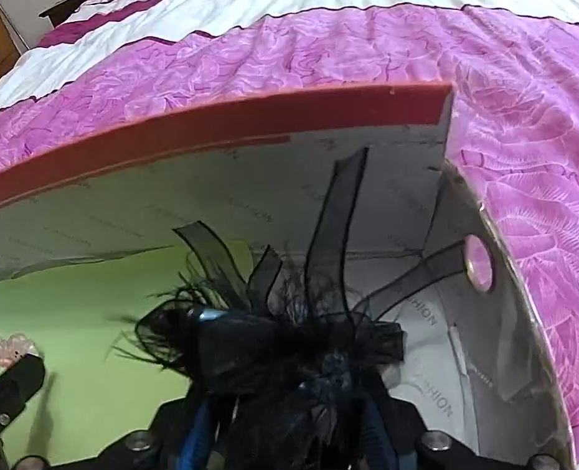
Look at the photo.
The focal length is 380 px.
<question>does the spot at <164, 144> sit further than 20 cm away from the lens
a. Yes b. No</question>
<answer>b. No</answer>
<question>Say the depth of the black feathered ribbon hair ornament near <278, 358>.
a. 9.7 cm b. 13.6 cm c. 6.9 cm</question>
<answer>a. 9.7 cm</answer>
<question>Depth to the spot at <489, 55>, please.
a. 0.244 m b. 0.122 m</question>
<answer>a. 0.244 m</answer>
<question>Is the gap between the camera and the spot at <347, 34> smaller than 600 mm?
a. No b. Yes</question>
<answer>b. Yes</answer>
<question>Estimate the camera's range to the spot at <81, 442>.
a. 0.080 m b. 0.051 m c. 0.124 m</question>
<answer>c. 0.124 m</answer>
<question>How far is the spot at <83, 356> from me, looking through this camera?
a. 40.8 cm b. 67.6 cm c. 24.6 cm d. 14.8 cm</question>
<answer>d. 14.8 cm</answer>
